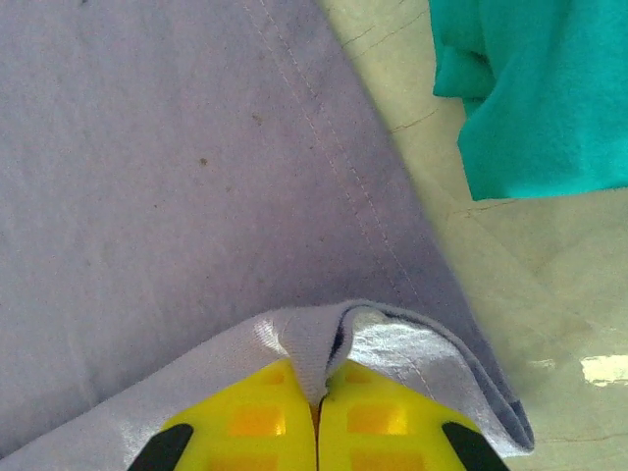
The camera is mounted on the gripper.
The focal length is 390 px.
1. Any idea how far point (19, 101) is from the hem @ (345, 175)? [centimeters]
16.9cm.
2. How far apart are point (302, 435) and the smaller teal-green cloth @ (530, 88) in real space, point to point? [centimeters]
8.3cm.
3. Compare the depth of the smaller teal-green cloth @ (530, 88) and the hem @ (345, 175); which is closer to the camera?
The smaller teal-green cloth.
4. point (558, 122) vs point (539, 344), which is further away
Point (539, 344).
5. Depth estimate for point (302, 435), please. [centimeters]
6.1cm.
